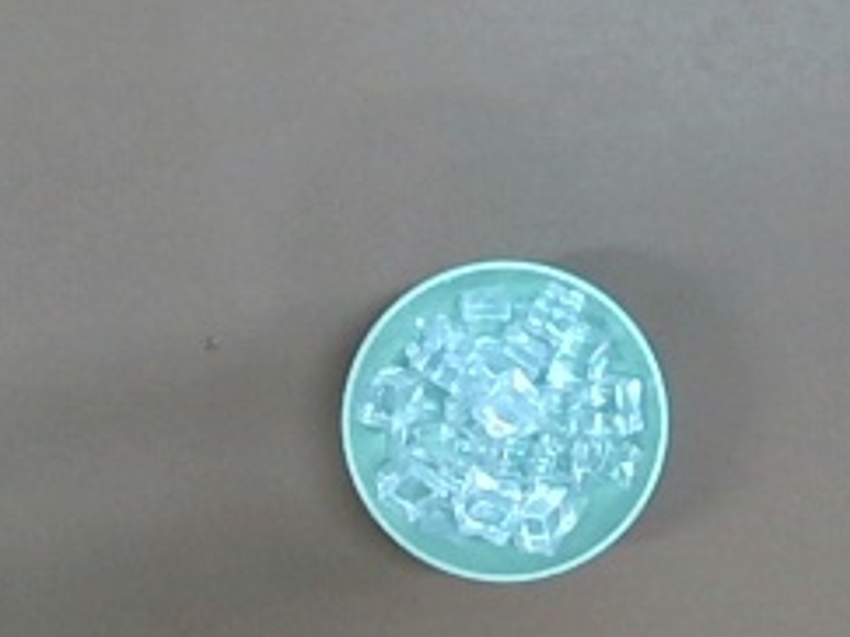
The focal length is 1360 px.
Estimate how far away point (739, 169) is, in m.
0.599
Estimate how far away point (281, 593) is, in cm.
61.7
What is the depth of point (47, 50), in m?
0.590
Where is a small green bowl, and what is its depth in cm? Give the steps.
Pixel: (610, 512)
Edge pixels: (505, 260), (505, 582)
Apparent size = 582 − 260 = 322 px
Physical size ≈ 13.5 cm
Distance from the camera = focal length × physical size ÷ apparent size = 1360 × 13.5 ÷ 322 = 57.0 cm
